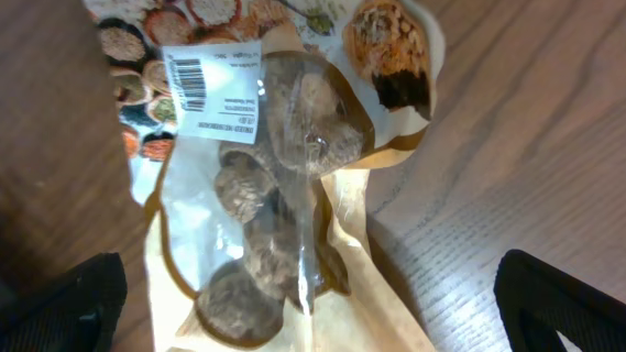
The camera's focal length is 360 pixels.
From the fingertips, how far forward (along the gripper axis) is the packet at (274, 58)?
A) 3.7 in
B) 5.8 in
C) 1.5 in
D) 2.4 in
D) 2.4 in

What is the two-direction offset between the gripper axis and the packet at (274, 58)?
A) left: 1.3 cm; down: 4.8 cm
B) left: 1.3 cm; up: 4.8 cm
B) left: 1.3 cm; up: 4.8 cm

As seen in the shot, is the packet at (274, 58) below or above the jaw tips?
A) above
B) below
A) above

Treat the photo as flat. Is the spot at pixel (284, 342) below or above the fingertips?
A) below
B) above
A) below

